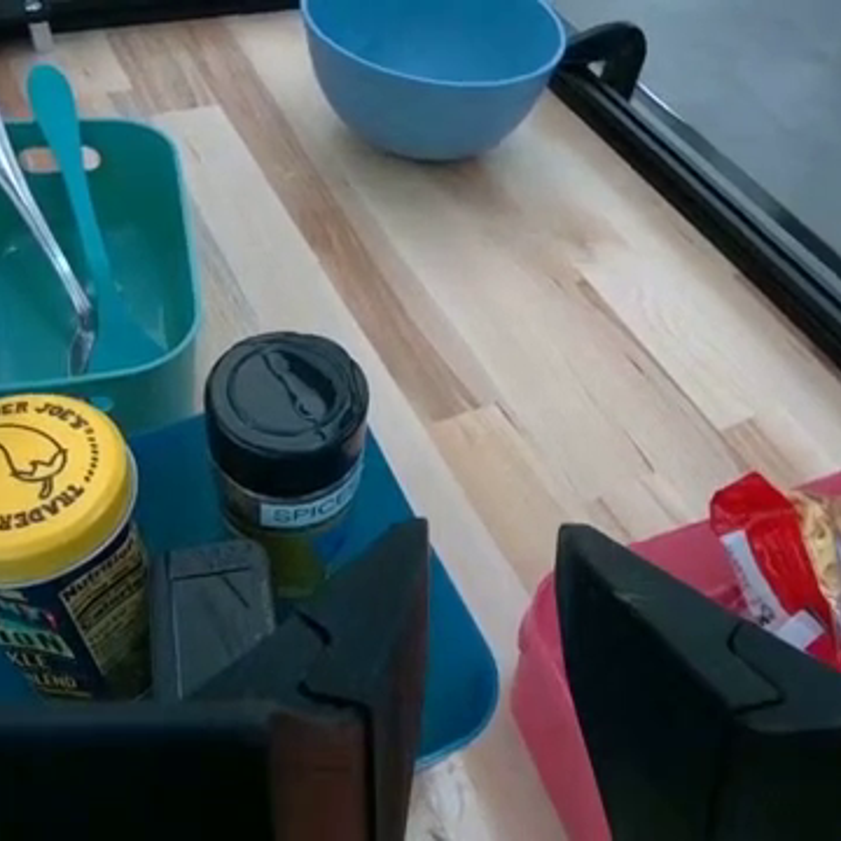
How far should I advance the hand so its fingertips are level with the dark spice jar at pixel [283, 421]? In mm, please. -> Around 91 millimeters to go.
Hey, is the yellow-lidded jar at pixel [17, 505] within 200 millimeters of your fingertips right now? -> yes
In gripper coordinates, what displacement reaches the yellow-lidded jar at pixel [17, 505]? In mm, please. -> The gripper should go 102 millimeters left, 21 millimeters down and 55 millimeters forward.
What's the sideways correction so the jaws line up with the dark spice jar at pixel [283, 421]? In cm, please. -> It comes to 4.8 centimeters left.
